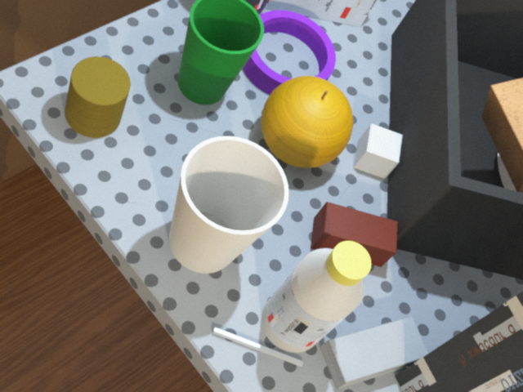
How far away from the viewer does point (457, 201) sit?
692 mm

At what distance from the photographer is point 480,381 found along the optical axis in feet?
2.01

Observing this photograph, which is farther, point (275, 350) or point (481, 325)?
point (275, 350)

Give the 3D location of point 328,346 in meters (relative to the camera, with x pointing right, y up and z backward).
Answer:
(0.056, -0.124, -0.687)

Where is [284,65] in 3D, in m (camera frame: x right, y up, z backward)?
(0.023, 0.131, -0.838)

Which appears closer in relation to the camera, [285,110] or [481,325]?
[481,325]

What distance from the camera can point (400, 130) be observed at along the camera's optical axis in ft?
2.66

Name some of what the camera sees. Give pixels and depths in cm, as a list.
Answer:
- cylinder (96, 96): 69.0 cm
- bottle (316, 296): 61.2 cm

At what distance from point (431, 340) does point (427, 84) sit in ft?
0.77

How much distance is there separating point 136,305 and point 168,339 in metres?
0.09

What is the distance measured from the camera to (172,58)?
800mm

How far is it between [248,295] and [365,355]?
0.11 meters

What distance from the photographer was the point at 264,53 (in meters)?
0.84

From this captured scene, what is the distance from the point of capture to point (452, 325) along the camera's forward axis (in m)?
0.75

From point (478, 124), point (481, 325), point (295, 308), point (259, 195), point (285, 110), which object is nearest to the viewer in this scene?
point (481, 325)

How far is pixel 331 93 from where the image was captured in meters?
0.74

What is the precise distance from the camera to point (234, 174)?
0.68 m

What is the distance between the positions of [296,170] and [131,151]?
0.510 ft
